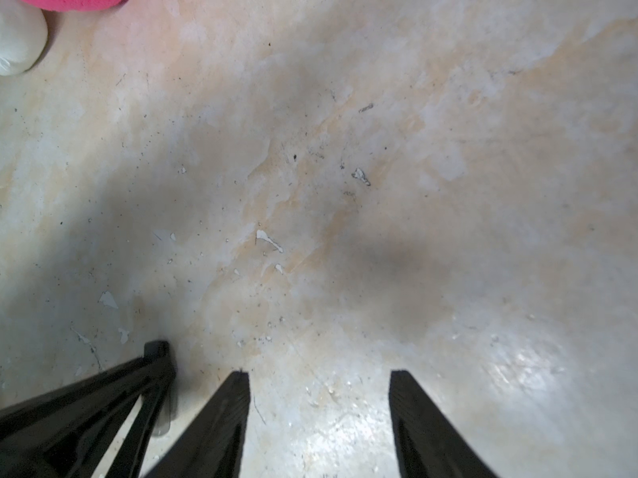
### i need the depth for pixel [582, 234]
118 millimetres

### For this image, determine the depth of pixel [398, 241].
140 millimetres

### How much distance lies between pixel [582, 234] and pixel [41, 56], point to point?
417 millimetres

